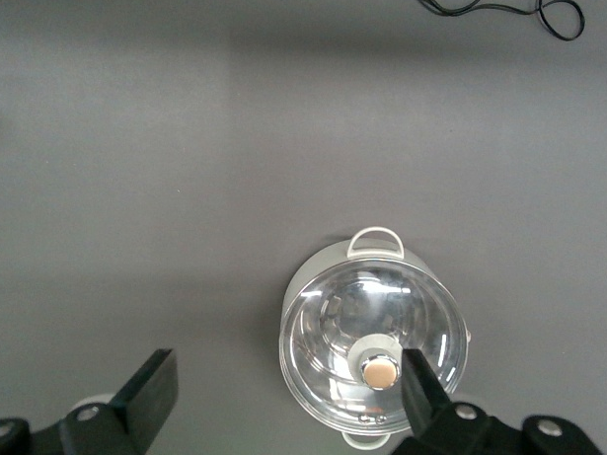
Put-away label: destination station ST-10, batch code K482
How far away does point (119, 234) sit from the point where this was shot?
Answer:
60.2 cm
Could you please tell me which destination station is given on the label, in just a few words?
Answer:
Station ST-10
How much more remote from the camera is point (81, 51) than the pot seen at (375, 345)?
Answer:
11.8 cm
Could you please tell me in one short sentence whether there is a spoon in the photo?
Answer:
No, there is no spoon in the photo.
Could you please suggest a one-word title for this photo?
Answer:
Cookware
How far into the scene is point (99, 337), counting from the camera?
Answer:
62.7 cm
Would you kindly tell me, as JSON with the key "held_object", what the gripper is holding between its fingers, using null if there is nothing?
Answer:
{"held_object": null}
